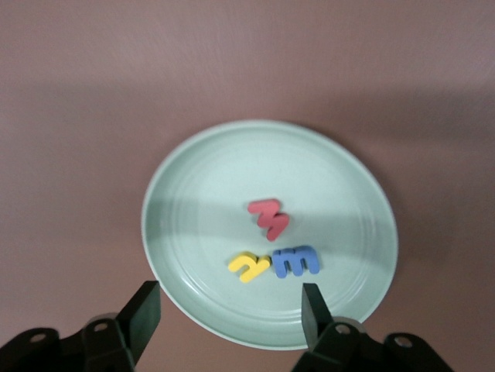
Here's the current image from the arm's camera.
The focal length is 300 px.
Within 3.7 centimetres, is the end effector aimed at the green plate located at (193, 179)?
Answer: Nope
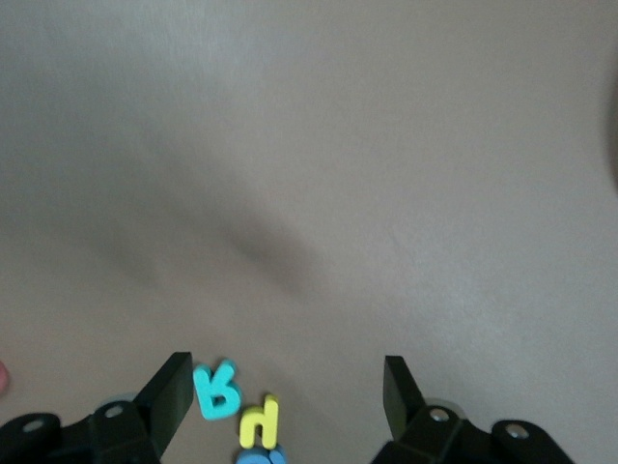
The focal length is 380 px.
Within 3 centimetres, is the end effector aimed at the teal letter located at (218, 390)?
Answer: Nope
